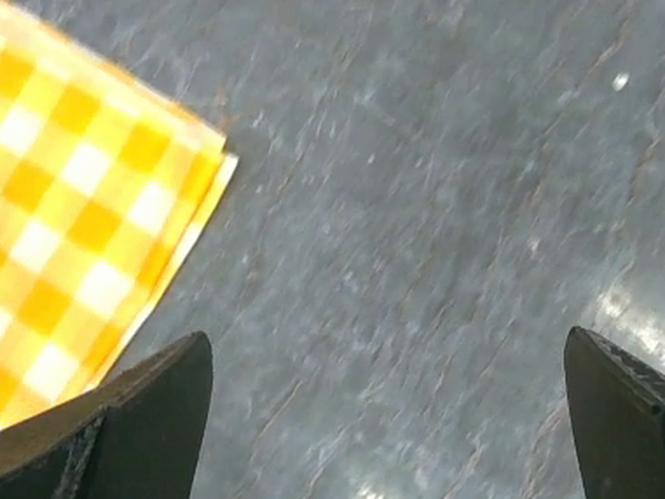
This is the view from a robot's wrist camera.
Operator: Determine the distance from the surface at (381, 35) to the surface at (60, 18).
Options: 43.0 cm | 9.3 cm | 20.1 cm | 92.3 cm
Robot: 20.1 cm
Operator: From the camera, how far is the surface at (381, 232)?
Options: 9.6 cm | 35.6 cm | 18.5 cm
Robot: 35.6 cm
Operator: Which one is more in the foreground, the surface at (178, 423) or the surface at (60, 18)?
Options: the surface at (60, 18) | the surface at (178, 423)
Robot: the surface at (178, 423)
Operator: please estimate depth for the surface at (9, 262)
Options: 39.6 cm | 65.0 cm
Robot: 39.6 cm
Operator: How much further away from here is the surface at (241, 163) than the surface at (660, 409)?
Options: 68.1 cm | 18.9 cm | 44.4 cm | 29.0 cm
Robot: 29.0 cm
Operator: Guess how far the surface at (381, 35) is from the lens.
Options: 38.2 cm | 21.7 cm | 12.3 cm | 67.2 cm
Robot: 38.2 cm
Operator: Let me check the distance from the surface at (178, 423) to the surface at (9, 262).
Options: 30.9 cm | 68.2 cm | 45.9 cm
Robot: 30.9 cm
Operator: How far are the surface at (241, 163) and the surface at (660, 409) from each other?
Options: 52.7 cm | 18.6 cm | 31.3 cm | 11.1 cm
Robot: 31.3 cm
